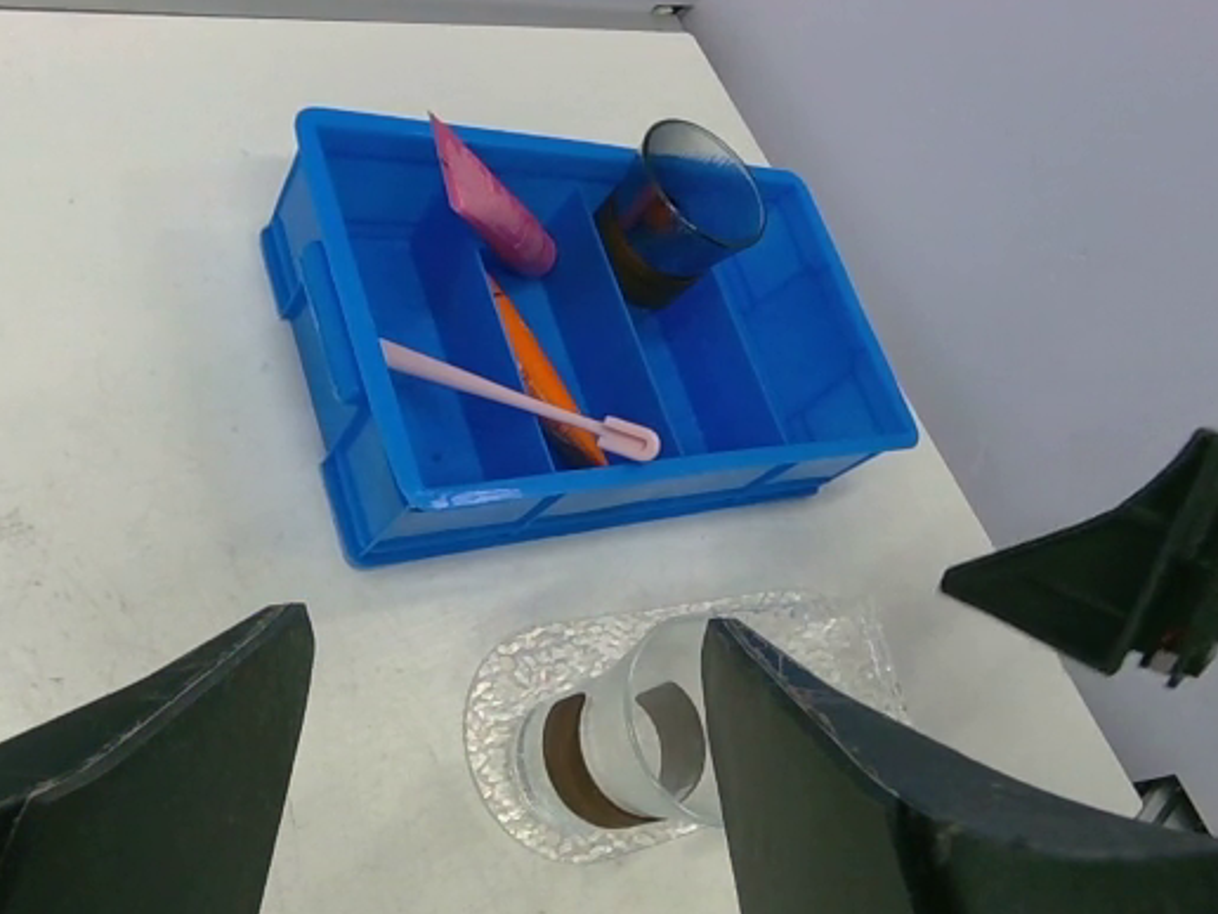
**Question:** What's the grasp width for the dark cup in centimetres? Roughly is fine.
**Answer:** That'd be about 7cm.

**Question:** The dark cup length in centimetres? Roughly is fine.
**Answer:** around 9cm

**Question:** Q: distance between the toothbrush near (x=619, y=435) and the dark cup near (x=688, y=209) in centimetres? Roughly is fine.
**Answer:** About 17cm.

